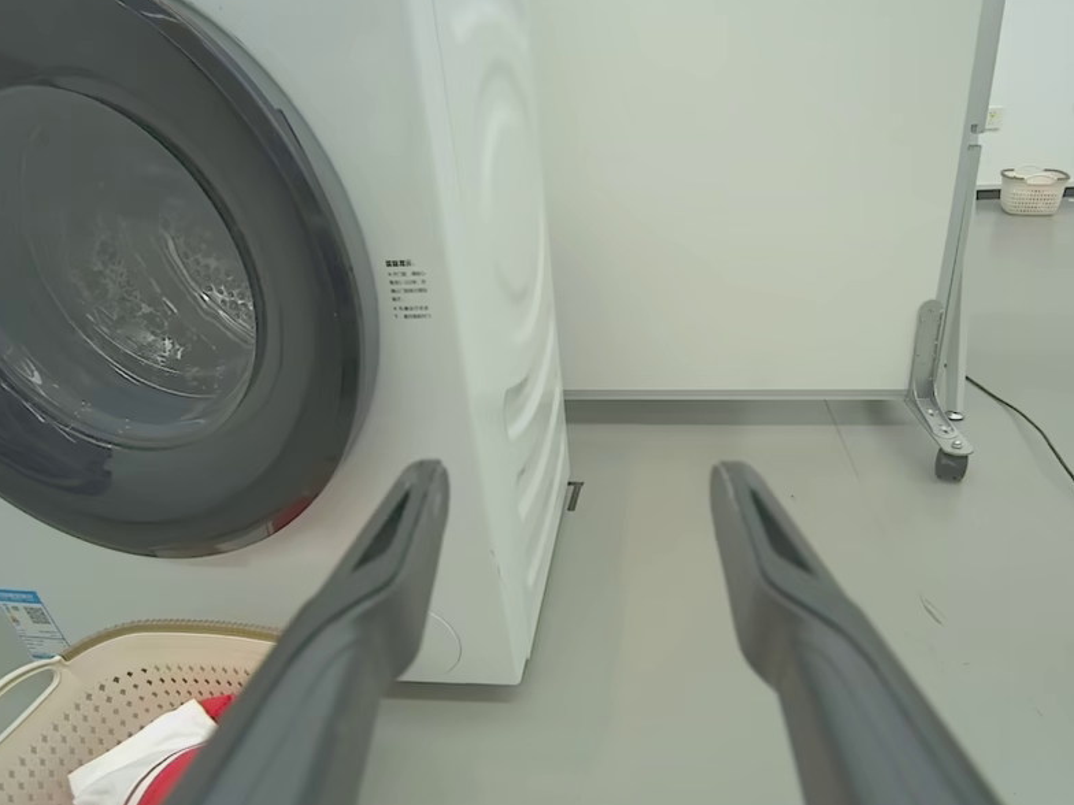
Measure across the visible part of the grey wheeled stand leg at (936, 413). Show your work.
Physical span ≈ 27.1 cm
Endpoints: (917, 317), (950, 481)
Apparent span = √((950 − 917)² + (481 − 317)²) = 167 px
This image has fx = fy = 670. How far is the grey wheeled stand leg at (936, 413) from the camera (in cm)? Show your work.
Distance from the camera = focal length × physical span / apparent span = 670 × 27.1 / 167 = 108.7 cm
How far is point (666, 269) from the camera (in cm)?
110.1
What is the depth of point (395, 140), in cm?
46.4
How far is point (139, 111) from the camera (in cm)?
44.9
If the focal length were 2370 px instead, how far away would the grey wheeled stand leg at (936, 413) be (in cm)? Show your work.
Distance from the camera = focal length × physical span / apparent span = 2370 × 27.1 / 167 = 384.6 cm
